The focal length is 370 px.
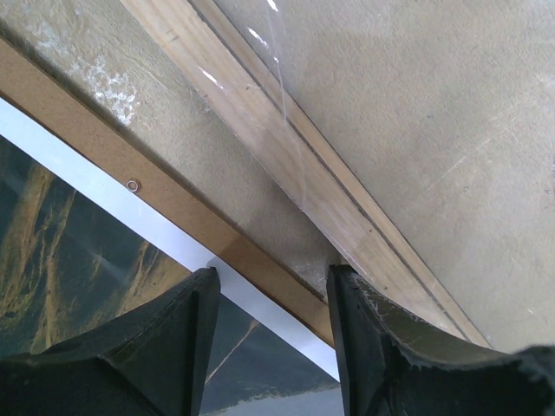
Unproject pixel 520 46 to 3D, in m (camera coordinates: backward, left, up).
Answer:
(-0.120, -0.082, 0.054)

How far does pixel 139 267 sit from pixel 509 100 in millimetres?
153

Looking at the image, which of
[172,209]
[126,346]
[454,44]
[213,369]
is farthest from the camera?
[213,369]

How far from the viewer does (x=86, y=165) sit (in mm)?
139

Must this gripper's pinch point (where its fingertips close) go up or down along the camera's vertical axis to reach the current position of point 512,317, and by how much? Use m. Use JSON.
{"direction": "down", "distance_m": 0.021}

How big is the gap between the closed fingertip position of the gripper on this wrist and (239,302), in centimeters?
2.2

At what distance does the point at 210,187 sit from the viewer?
14.2cm

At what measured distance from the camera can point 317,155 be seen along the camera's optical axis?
0.136 m

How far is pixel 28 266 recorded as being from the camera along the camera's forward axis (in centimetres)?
15.5

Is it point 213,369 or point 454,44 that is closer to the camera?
point 454,44

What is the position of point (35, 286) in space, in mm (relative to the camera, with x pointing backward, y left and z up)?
(-158, 100, -33)

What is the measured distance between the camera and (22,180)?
0.142 m

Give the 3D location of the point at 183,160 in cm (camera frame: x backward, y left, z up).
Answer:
(-13.9, 3.4, 1.7)

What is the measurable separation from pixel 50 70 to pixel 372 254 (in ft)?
0.440

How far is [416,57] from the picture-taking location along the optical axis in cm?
12.3

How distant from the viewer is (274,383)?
17.0 centimetres

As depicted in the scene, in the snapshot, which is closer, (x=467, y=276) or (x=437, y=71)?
(x=437, y=71)

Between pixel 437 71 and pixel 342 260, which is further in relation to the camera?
pixel 342 260

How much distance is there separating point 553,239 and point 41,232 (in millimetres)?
203

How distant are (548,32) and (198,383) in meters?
0.160

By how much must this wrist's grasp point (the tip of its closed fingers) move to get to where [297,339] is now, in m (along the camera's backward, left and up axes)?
(-0.013, -0.010, -0.031)

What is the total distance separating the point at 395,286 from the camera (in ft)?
0.499

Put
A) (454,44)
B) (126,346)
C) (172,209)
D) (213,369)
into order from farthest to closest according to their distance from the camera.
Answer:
(213,369) → (172,209) → (454,44) → (126,346)

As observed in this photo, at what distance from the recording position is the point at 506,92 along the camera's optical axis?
4.94 inches

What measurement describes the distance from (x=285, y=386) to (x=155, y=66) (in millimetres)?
145

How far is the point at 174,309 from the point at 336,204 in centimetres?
7.2

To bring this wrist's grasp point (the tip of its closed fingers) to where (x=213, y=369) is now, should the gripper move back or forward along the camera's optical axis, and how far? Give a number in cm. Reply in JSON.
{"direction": "forward", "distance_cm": 2.1}
